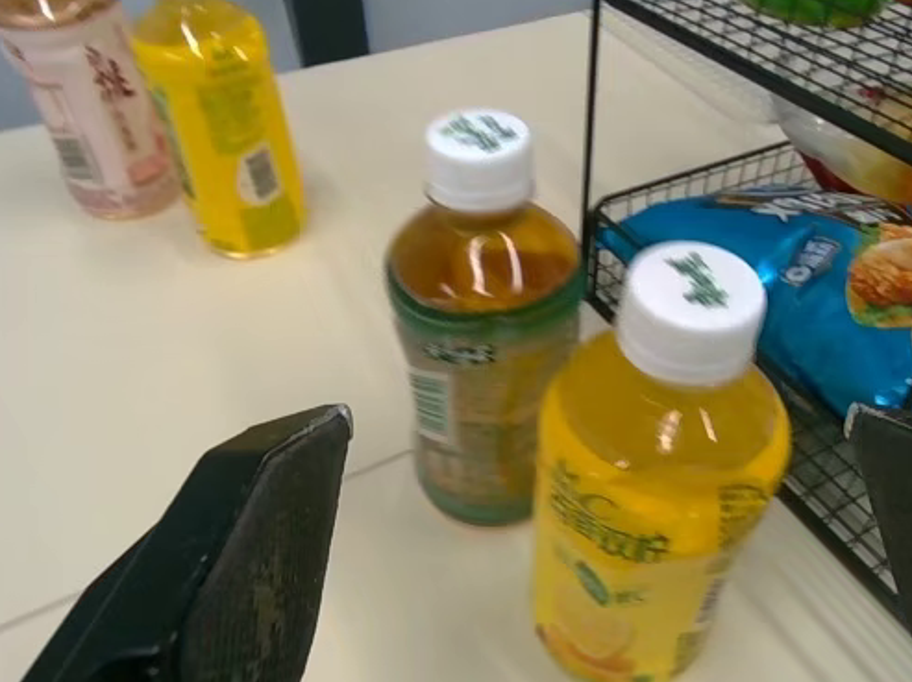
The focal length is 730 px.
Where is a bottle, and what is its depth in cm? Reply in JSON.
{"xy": [666, 431], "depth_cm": 16.4}
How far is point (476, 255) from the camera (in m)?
0.21
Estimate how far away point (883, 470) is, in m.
0.09
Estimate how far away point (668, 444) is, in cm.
16.4
